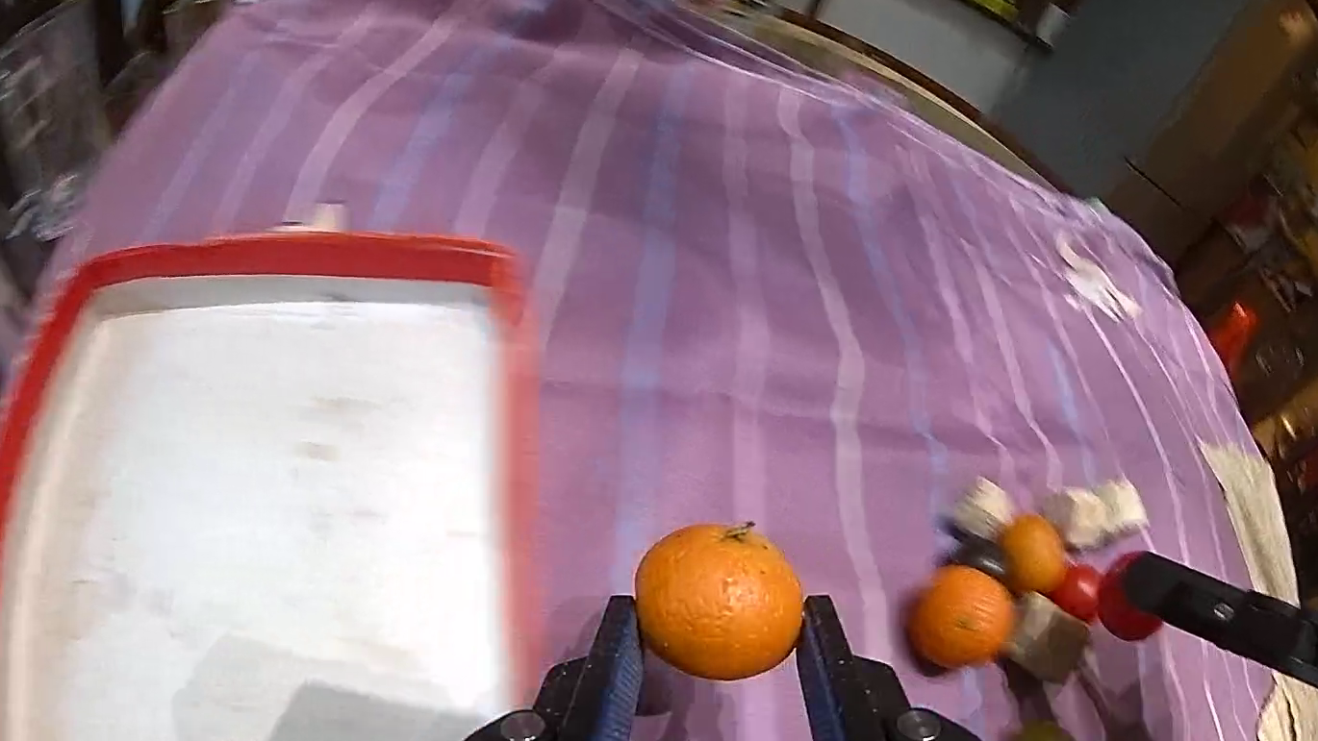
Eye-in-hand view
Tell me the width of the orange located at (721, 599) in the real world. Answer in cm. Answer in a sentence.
I'd say 3.2 centimeters.
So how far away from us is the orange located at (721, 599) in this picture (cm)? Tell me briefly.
Approximately 10.4 centimeters.
